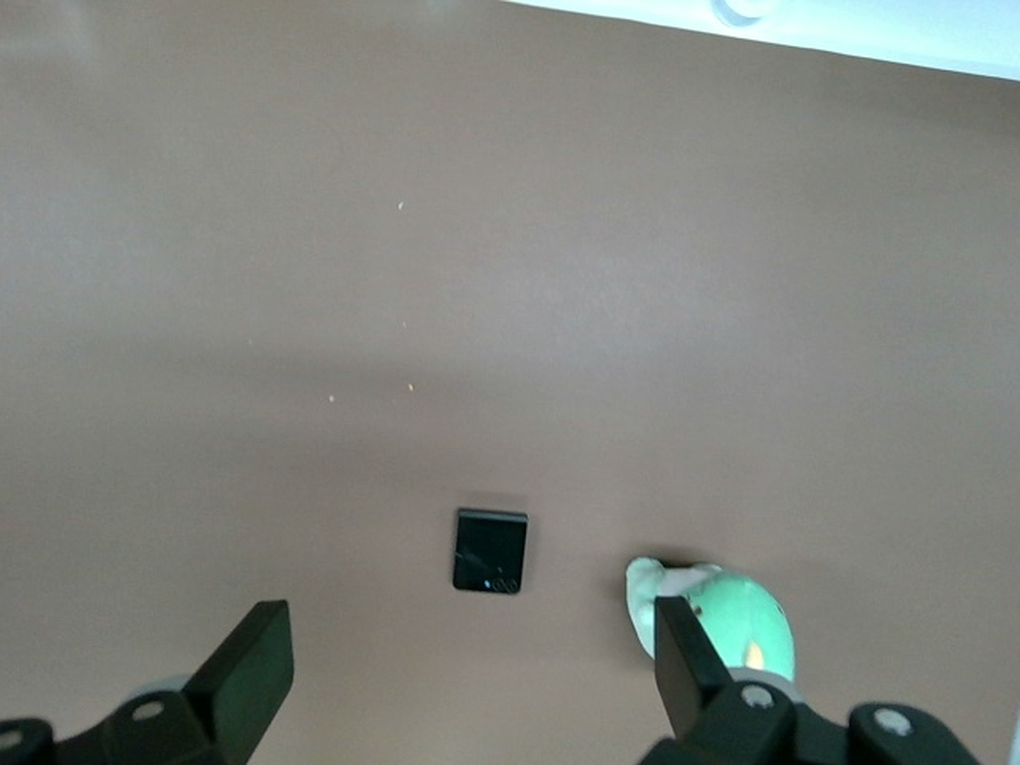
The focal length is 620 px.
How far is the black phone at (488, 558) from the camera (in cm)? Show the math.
Physical size ~ 8.5 cm
Opposite edges: (486, 592), (493, 513)
Apparent size = sqrt((493 - 486)**2 + (592 - 513)**2) = 79 px
Distance from the camera = focal length * physical size / apparent size = 620 * 8.5 / 79 = 66.7 cm
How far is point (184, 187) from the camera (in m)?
0.606
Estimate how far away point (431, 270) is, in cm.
61.5
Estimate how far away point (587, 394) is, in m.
0.628
